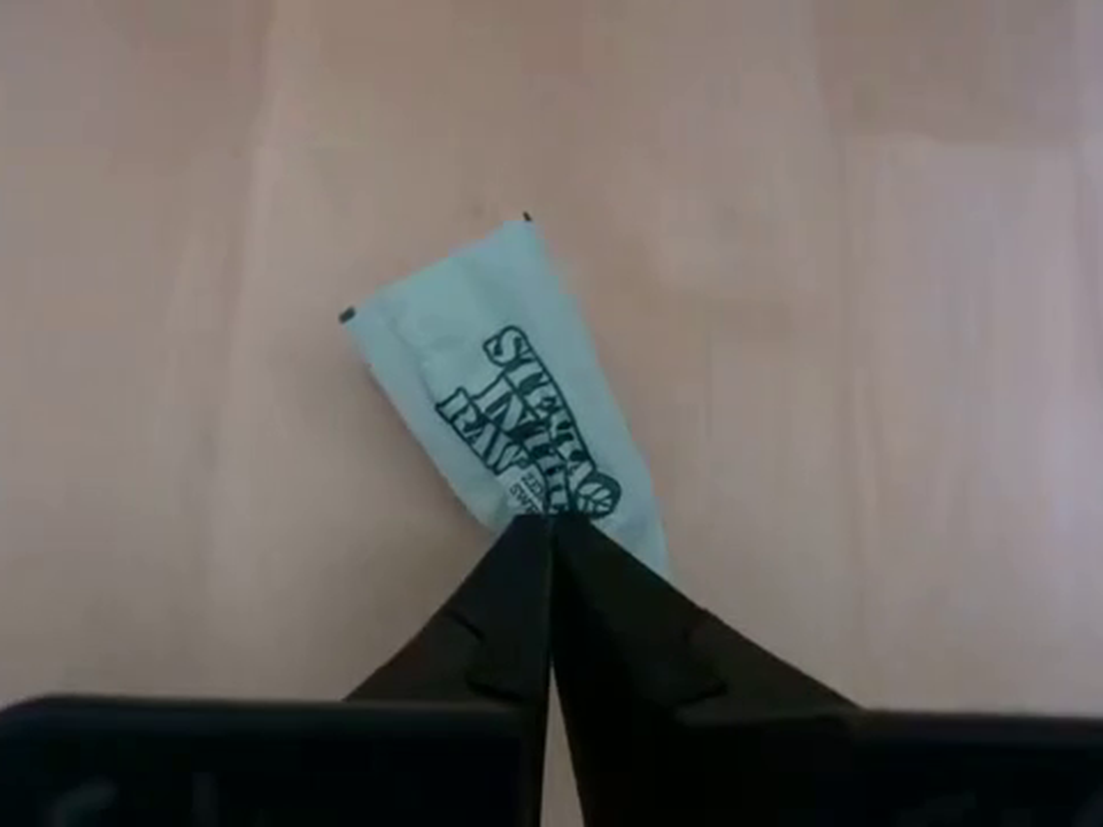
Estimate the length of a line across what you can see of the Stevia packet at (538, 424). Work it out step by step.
True size ~ 2.5 cm
Edge pixels: (443, 475), (607, 388)
Size in pixels = sqrt((607 - 443)**2 + (475 - 388)**2) = 186 px
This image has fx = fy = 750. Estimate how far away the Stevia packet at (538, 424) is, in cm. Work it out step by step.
Distance from the camera = focal length * true size / size in pixels = 750 * 2.5 / 186 = 10.1 cm
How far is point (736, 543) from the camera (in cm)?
10.4
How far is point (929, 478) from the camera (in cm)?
10.8
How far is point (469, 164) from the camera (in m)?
0.111
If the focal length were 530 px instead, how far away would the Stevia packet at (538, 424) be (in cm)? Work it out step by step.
Distance from the camera = focal length * true size / size in pixels = 530 * 2.5 / 186 = 7.1 cm
